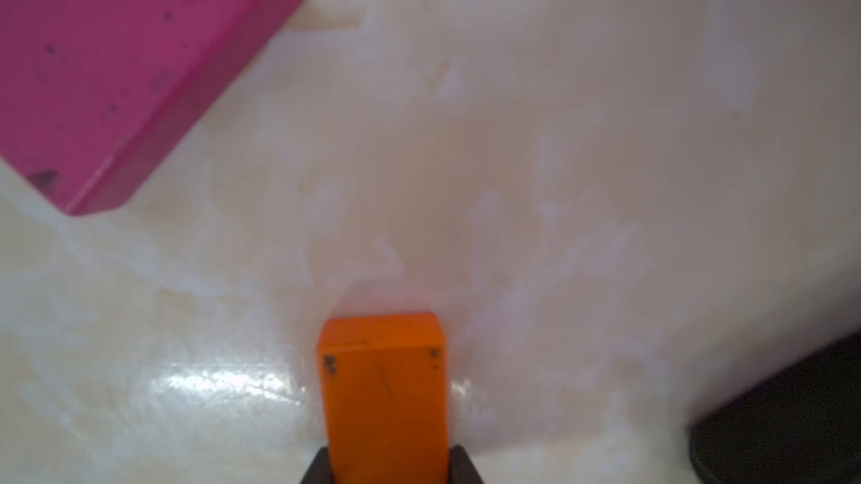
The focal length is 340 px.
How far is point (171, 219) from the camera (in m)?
0.078
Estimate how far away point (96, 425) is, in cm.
9.4
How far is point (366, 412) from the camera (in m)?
0.077
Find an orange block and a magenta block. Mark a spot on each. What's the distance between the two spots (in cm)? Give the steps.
Orange block: at (381, 357), depth ~ 7.4 cm
Magenta block: at (84, 65), depth ~ 5.7 cm
Gap across the image ~ 7.1 cm
Depth gap = 7.4 - 5.7 = 1.7 cm
Total distance = sqrt(gap across the image**2 + depth gap**2) = sqrt(7.1**2 + 1.7**2) = 7.3 cm
